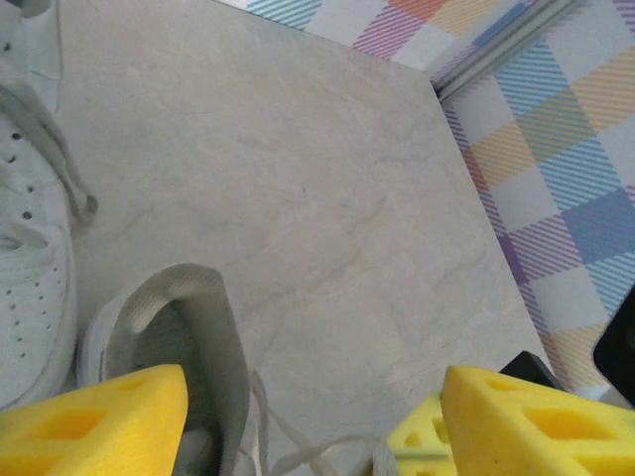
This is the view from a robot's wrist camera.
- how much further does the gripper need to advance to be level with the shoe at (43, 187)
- Something like 4.7in.
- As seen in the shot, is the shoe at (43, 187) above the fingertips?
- Yes.
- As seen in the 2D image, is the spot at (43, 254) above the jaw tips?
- Yes.
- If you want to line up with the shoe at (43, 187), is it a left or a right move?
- Easy: left.
